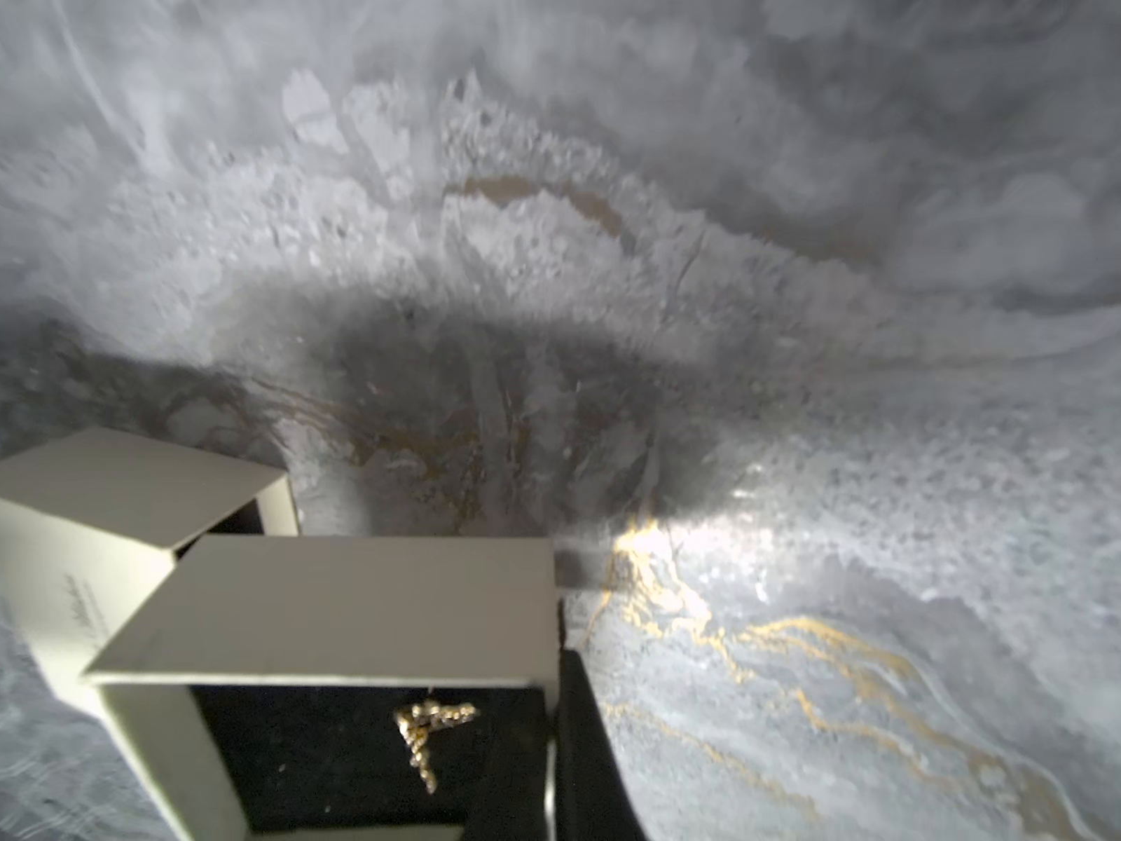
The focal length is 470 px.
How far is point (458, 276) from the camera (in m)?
0.103
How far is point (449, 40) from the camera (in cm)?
8.9
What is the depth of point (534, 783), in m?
0.064
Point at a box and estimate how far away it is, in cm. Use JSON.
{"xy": [83, 515], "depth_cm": 11.6}
